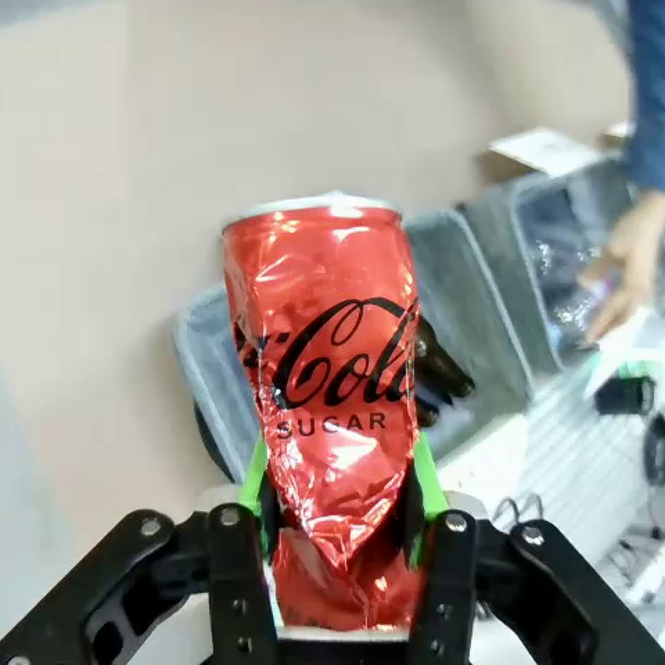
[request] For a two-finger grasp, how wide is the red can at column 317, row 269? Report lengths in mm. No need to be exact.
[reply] 39 mm
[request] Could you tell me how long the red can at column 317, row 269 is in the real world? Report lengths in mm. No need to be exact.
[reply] 89 mm
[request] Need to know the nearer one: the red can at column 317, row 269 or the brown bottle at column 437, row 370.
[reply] The red can
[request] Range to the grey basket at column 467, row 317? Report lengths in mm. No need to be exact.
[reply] 503 mm
